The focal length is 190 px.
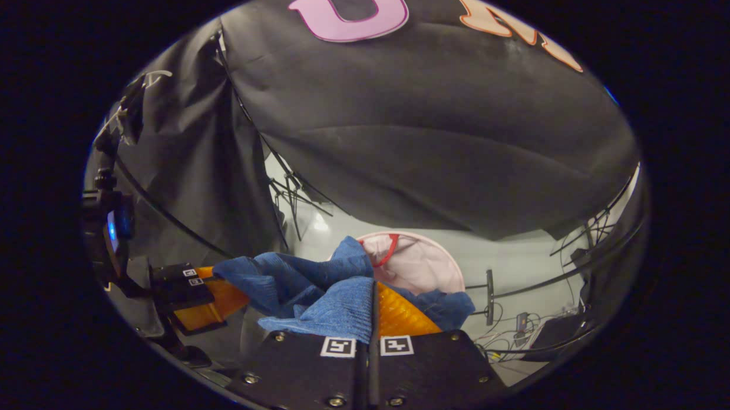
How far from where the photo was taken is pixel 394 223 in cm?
96.1

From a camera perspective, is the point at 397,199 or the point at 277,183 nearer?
the point at 397,199

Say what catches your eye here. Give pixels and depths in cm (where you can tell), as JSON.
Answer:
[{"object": "garment", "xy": [307, 282]}, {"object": "hamper", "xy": [428, 259], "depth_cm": 47.0}]

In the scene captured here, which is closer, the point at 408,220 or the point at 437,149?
the point at 437,149

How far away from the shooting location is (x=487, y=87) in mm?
256

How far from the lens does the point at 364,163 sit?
0.615 meters

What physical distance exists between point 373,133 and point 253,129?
0.476 meters

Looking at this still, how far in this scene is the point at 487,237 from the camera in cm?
76.7

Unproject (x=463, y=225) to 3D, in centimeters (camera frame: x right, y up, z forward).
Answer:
(43.5, -9.7, 74.1)

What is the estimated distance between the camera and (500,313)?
52.7 cm

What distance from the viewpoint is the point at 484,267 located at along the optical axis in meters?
0.700

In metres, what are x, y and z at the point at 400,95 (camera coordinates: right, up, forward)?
(0.082, 0.293, 0.366)

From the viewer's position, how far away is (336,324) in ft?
0.262

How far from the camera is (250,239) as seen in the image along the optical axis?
70.7cm

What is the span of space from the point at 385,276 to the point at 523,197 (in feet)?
1.872

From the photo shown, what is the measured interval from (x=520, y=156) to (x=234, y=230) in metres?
0.985

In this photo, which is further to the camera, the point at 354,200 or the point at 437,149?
the point at 354,200

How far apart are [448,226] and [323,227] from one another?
0.712 metres
